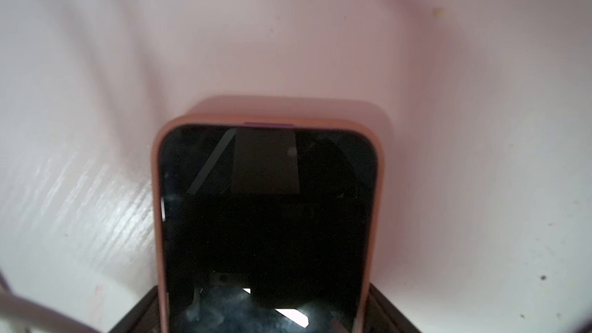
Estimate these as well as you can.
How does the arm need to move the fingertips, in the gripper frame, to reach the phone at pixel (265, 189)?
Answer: To touch the phone, the robot must shift its gripper 0.1 centimeters to the right, 4.6 centimeters up and 0.2 centimeters forward.
